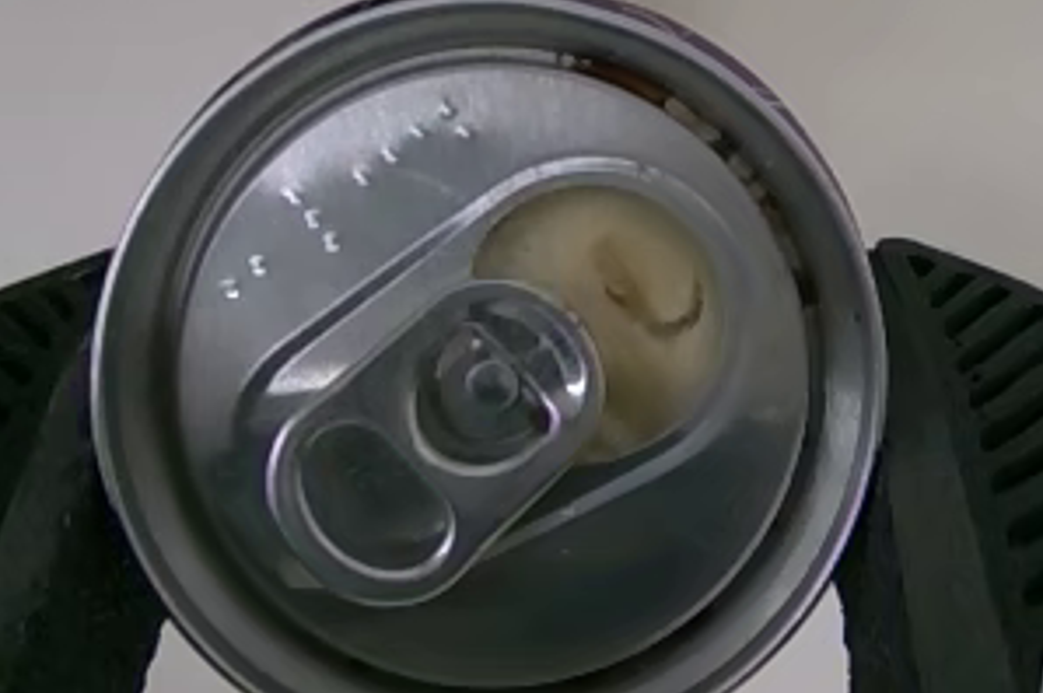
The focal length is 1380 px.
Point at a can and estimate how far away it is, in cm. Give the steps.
Location: (495, 369)
Edge pixels: (92, 376), (883, 376)
Span in pixels = 883 - 92 = 791 px
True span ≈ 5.4 cm
Depth = focal length * true span / span in pixels = 1380 * 5.4 / 791 = 9.4 cm
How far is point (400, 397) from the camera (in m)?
0.091
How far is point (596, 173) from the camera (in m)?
0.095
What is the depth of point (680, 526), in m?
0.095
